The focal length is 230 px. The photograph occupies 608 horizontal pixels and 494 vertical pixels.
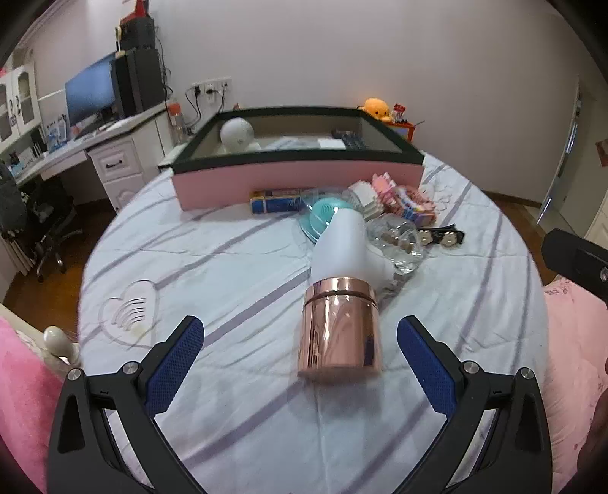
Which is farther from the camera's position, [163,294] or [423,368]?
[163,294]

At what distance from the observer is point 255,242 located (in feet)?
0.67

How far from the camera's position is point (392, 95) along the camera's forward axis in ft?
3.77

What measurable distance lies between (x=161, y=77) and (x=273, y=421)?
1.57 m

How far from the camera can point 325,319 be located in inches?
4.57

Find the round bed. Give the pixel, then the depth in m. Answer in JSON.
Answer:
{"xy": [236, 266], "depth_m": 0.185}

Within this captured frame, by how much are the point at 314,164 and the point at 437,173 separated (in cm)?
22.8

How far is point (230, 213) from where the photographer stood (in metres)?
0.23

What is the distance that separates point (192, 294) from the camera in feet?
0.54

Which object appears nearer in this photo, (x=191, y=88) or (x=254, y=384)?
(x=254, y=384)

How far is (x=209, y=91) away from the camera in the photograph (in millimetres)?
1077

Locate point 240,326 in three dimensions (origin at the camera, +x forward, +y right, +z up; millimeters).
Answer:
(148, -39, -51)

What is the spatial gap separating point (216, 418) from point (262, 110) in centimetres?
44.6

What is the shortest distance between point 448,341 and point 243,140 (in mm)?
296

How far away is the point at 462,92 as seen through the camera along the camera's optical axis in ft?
3.43

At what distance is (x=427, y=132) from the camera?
131.1cm

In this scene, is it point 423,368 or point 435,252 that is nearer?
point 423,368

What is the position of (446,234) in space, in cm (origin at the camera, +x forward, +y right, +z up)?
(20.0, 14.8, 1.6)
